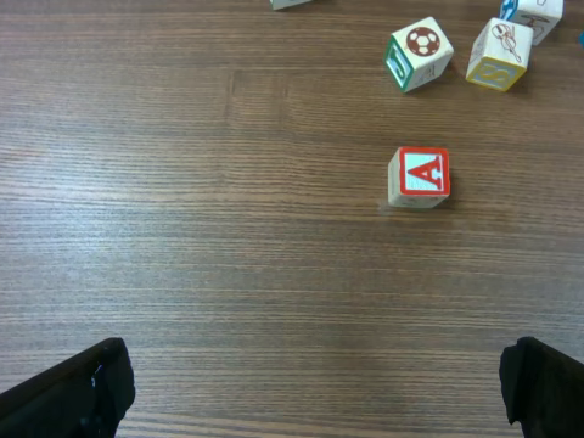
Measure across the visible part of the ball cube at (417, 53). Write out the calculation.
Physical size ≈ 4.0 cm
Endpoints: (388, 68), (447, 39)
Size in the image = sqrt((447 - 388)^2 + (68 - 39)^2) = 66 px
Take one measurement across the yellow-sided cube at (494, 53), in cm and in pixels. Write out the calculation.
Physical size ≈ 3.7 cm
Endpoints: (473, 47), (528, 63)
Size in the image = sqrt((528 - 473)^2 + (63 - 47)^2) = 57 px
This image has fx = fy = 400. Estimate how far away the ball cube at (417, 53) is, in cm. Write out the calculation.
Depth = focal length * physical size / size in the image = 400 * 4.0 / 66 = 24.2 cm
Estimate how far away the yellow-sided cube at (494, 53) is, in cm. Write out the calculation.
Depth = focal length * physical size / size in the image = 400 * 3.7 / 57 = 26.0 cm
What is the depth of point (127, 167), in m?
0.251
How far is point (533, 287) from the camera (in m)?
0.248
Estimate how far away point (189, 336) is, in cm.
23.2
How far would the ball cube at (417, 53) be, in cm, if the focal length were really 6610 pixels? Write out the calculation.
Depth = focal length * physical size / size in the image = 6610 * 4.0 / 66 = 400.6 cm
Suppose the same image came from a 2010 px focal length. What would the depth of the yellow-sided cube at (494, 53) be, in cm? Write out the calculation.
Depth = focal length * physical size / size in the image = 2010 * 3.7 / 57 = 130.5 cm
